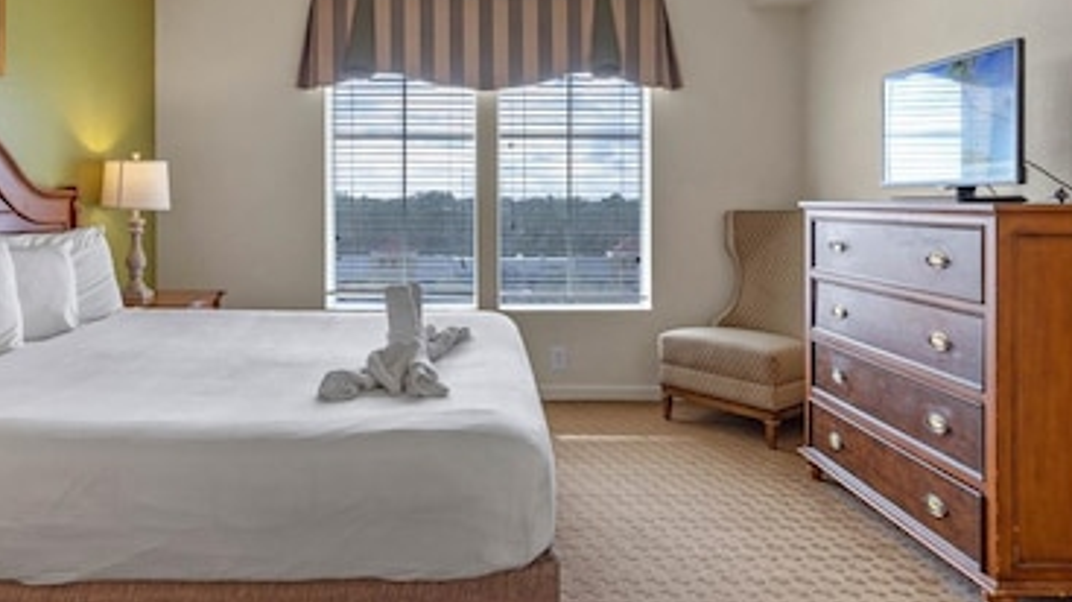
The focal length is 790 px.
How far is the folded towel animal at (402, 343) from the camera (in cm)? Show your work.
Edges: (317, 389), (448, 388)
True size ≈ 33.2 cm
Size in pixels = √((448 − 317)² + (389 − 388)²) = 131 px
Distance = focal length × true size / size in pixels = 790 × 33.2 / 131 = 200.2 cm
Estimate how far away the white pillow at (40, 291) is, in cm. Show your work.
Edges: (40, 243), (54, 336)
True size ≈ 35.2 cm
Size in pixels = √((54 − 40)² + (336 − 243)²) = 94 px
Distance = focal length × true size / size in pixels = 790 × 35.2 / 94 = 295.8 cm
